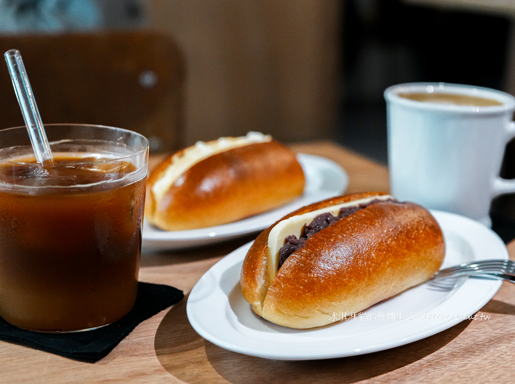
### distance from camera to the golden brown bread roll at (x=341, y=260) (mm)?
roughly 431 millimeters

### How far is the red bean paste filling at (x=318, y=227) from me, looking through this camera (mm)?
roughly 456 millimeters

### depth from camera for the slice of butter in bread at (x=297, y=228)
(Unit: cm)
roughly 45.5 centimeters

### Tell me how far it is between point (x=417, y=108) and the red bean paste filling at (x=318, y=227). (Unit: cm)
roughly 15.3 centimeters

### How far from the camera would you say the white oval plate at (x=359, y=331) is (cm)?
roughly 41.4 centimeters

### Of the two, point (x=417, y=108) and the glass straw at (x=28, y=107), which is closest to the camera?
the glass straw at (x=28, y=107)

